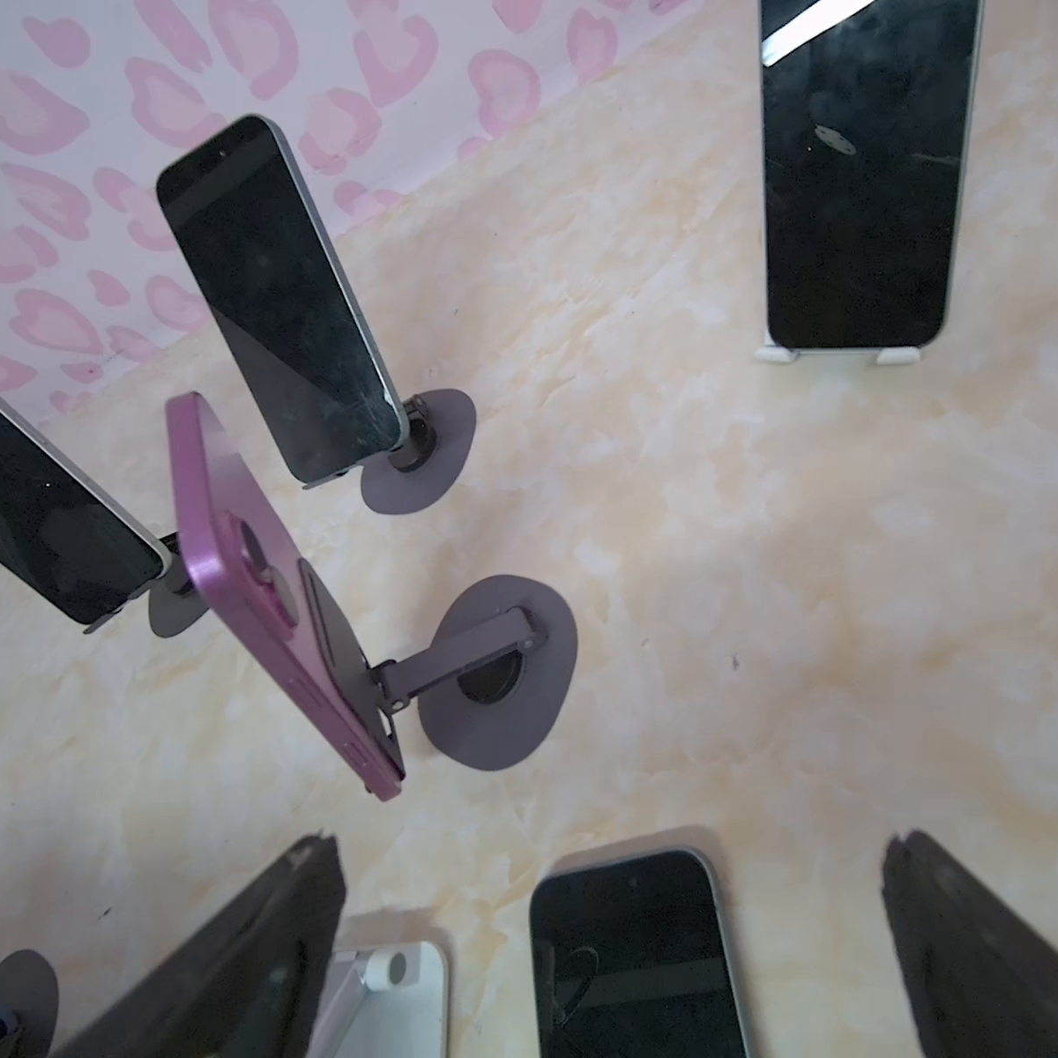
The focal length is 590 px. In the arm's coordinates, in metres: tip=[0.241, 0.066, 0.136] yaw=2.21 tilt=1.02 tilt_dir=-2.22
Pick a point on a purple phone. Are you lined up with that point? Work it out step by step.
Purple phone: pixel (278, 587)
Spot straight below the gripper: (765, 868)
Offset right in the image ≈ -0.090 m
Offset up in the image ≈ 0.060 m
Image right, in the arm's axes = (cos(yaw), sin(yaw)) = (cos(2.21), sin(2.21)) = (-0.597, 0.803)
Image up, in the arm's axes = (-sin(yaw), cos(yaw)) = (-0.803, -0.597)
Move = offset right × image right + offset up × image up = -0.090 × (-0.597, 0.803) + 0.060 × (-0.803, -0.597) = (0.006, -0.108) m
New position = tip + move = (0.241, 0.066) + (0.006, -0.108) = (0.247, -0.042) m
Distance to move = √(0.006² + (-0.108)²) = 0.108 m
Lined up (within 0.02 m)? 0.108 ≥ 0.02, so no
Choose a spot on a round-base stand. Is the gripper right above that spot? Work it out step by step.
Round-base stand: pixel (498, 677)
Spot straight below the gripper: (765, 868)
Offset right in the image ≈ -0.108 m
Offset up in the image ≈ 0.073 m
Image right, in the arm's axes = (cos(yaw), sin(yaw)) = (cos(2.21), sin(2.21)) = (-0.597, 0.803)
Image up, in the arm's axes = (-sin(yaw), cos(yaw)) = (-0.803, -0.597)
Move = offset right × image right + offset up × image up = -0.108 × (-0.597, 0.803) + 0.073 × (-0.803, -0.597) = (0.006, -0.130) m
New position = tip + move = (0.241, 0.066) + (0.006, -0.130) = (0.247, -0.064) m
Distance to move = √(0.006² + (-0.130)²) = 0.130 m
Lined up (within 0.02 m)? 0.130 ≥ 0.02, so no
